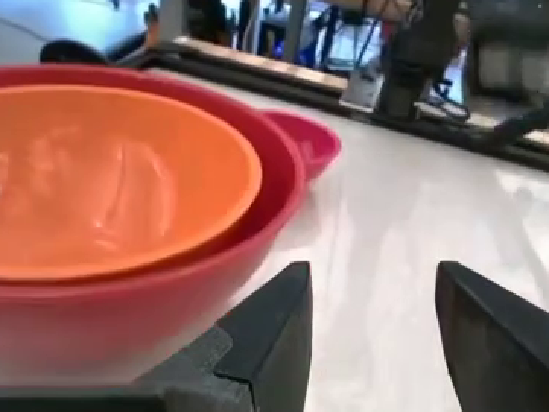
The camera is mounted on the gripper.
(1) in the cam frame, jaws up or down toward the red bowl near column 85, row 323
Solution: down
(2) For the next grasp on the red bowl near column 85, row 323, shift left or shift right?
Solution: left
(3) Distance of the orange bowl near column 44, row 181 from the gripper fingertips? Answer in metres. Leave out the unit.
Solution: 0.311
(4) Robot, how far forward along the tool axis is the red bowl near column 85, row 323 from your fingertips? Answer in metres. Leave out the unit.
Solution: 0.082
